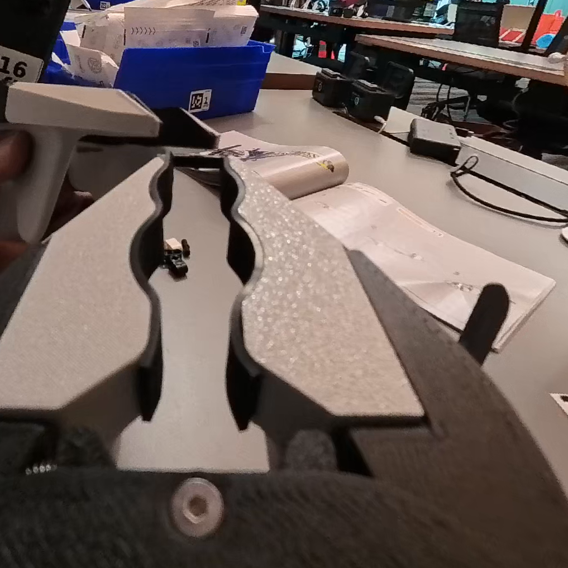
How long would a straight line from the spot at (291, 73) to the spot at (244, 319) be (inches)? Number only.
35.5
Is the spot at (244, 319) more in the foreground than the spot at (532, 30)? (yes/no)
yes
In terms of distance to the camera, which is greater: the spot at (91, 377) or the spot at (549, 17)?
spot at (549, 17)
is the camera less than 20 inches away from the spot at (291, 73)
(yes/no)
no
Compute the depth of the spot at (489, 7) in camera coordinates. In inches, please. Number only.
144.0
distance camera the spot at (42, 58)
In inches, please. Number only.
8.6
